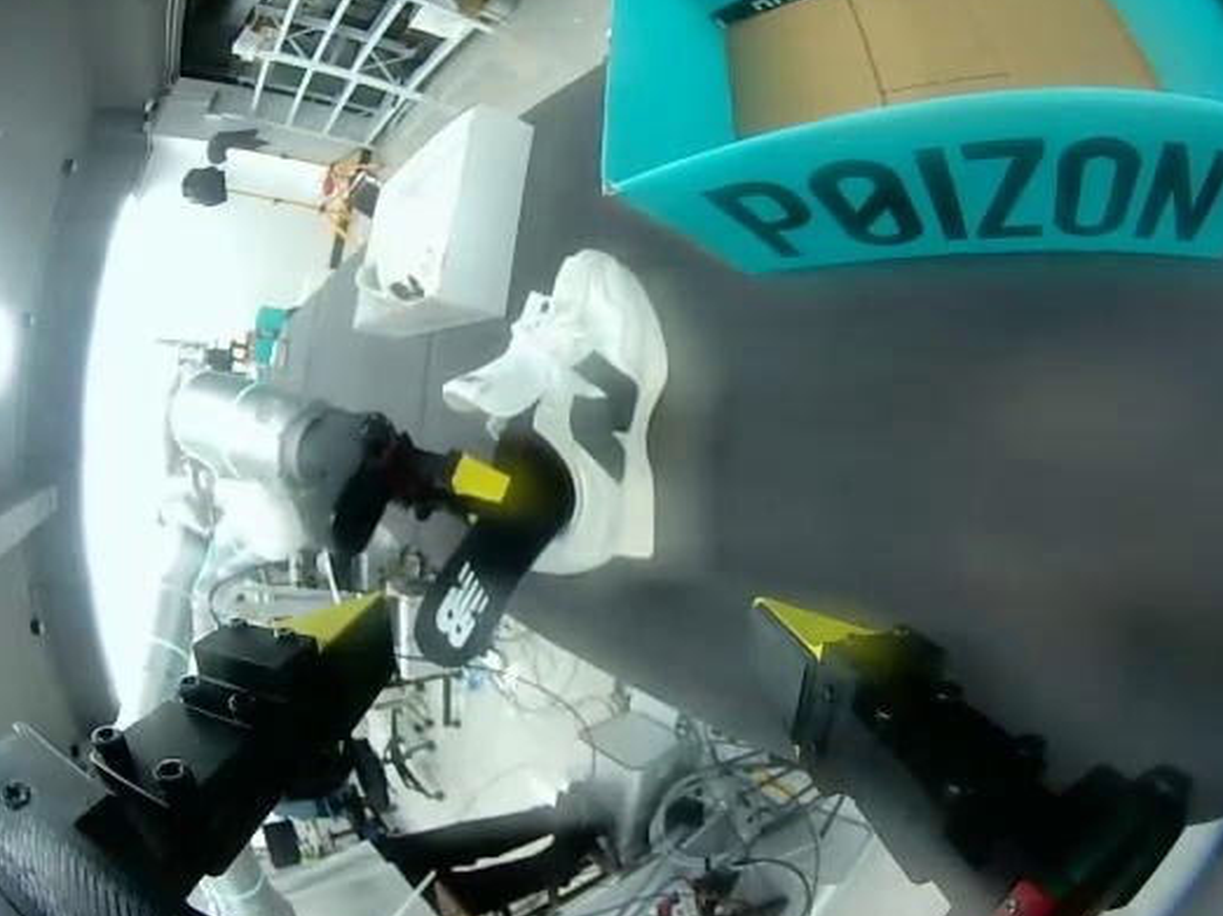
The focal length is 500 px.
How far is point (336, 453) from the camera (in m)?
0.367
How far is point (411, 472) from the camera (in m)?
0.379
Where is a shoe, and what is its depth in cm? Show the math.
Location: (579, 368)
Edges: (525, 307), (653, 552)
Size in pixels = √((653 - 525)² + (552 - 307)²) = 276 px
True size ≈ 23.9 cm
Depth = focal length · true size / size in pixels = 500 · 23.9 / 276 = 43.3 cm
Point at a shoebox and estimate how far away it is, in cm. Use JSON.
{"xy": [877, 59], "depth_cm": 25.1}
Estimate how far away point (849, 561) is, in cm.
28.8
